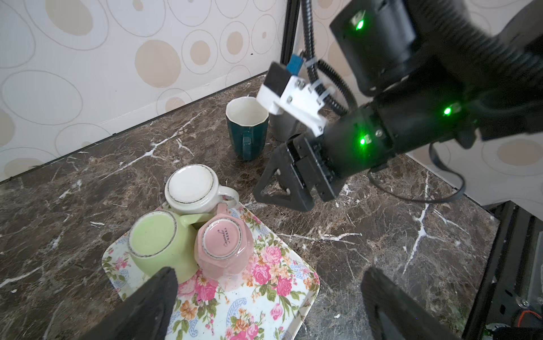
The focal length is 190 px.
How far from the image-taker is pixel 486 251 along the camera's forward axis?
36.7 cm

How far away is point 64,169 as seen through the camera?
39.6cm

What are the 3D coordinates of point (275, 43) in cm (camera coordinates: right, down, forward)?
(2.2, -40.7, 65.7)

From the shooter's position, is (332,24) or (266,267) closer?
(332,24)

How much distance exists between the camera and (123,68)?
0.425m

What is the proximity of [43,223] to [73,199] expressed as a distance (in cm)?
5.1

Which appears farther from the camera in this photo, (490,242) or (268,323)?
(490,242)

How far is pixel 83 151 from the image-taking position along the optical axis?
0.424 metres

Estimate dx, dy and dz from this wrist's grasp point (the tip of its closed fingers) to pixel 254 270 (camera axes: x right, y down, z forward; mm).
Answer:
(-24, 106, 220)

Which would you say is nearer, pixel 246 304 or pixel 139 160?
pixel 246 304

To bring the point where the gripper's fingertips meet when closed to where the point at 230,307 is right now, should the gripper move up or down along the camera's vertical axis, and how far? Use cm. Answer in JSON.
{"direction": "down", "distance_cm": 14.4}

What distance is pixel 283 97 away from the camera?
20.8 centimetres

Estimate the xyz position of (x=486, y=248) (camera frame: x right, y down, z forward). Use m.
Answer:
(0.424, 0.145, 0.371)

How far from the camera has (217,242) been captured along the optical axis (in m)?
0.230

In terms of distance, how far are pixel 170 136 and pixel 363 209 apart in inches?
18.63

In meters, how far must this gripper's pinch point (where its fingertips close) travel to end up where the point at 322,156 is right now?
0.125

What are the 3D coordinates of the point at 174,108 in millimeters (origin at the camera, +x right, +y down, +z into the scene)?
(-276, -165, 552)

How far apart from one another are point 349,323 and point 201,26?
25.78 inches

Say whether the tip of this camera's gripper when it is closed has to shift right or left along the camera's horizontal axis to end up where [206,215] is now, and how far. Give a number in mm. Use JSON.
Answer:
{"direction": "left", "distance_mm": 97}

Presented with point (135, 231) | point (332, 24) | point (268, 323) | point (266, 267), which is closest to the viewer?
point (332, 24)

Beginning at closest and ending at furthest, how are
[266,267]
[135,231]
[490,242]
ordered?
[135,231] → [266,267] → [490,242]

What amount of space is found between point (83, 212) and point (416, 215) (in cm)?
65.4

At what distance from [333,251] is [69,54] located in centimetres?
60.1

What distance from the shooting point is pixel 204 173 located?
31.7 cm

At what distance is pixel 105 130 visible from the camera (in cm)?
46.9

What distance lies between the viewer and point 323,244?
0.350 m
